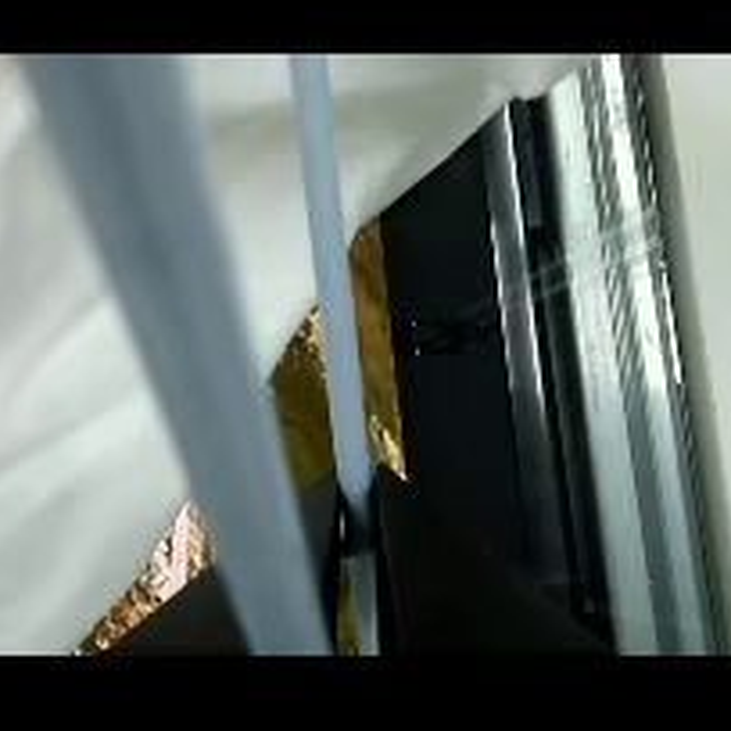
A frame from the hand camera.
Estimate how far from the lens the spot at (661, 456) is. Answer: 31.3 centimeters from the camera.
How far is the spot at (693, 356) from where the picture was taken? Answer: 31.2 centimeters, roughly.
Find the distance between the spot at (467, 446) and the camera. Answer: It's about 30.7 centimeters away.
